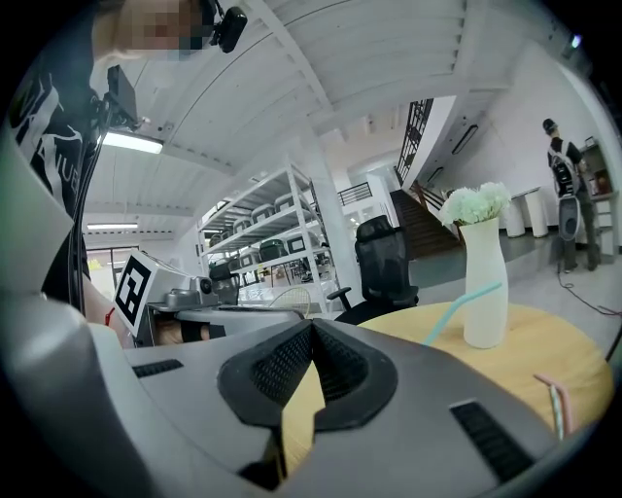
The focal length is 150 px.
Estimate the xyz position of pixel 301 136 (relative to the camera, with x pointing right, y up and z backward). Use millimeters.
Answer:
(-145, 1513, -1720)

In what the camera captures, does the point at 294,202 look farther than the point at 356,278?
No

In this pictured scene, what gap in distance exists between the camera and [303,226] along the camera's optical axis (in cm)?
127.8

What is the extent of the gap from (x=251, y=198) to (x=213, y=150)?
117.2 centimetres

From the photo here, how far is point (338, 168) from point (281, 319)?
7.74 m

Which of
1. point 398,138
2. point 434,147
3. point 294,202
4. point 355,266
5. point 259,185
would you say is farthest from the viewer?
point 398,138

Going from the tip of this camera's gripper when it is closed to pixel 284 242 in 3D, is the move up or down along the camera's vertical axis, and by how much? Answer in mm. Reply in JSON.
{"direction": "up", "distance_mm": 108}

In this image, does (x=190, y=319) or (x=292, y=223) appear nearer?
(x=190, y=319)

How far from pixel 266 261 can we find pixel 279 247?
0.755 ft

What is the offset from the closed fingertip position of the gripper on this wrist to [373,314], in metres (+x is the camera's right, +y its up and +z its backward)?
(0.465, -0.447, -0.895)

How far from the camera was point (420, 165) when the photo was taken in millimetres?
3271

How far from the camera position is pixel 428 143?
238.4cm

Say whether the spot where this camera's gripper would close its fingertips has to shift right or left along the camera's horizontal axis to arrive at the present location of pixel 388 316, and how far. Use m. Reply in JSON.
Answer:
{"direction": "right", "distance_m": 0.257}

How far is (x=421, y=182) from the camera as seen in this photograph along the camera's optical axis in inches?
171.12

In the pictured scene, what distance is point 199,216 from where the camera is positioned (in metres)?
3.02

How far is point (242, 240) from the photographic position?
6.076ft

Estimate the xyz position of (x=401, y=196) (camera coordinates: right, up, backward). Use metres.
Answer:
(3.564, 2.033, -5.174)

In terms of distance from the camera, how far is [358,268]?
167.1 cm

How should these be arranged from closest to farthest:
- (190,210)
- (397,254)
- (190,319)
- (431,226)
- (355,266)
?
(190,319) < (397,254) < (355,266) < (190,210) < (431,226)

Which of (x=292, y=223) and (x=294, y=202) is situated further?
(x=292, y=223)

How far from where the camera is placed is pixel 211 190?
2623 mm

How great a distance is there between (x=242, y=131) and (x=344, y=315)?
2556 millimetres

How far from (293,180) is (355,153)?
6694mm

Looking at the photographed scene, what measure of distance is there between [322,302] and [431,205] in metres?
4.75

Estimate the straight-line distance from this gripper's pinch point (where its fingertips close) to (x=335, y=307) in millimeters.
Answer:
1652

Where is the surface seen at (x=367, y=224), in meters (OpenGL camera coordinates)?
(0.469, 0.201, -1.194)

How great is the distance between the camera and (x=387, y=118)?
4.76 m
